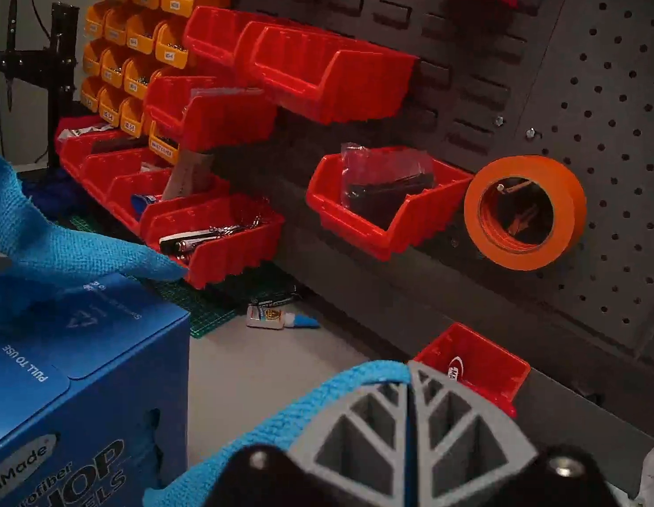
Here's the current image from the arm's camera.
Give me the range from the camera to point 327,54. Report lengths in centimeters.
49 cm
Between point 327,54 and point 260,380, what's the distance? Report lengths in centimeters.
42 cm
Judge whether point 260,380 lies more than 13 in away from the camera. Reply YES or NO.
YES
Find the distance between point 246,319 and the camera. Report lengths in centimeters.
69 cm
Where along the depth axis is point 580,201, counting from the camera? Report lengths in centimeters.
36 cm
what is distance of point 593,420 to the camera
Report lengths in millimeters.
408 mm
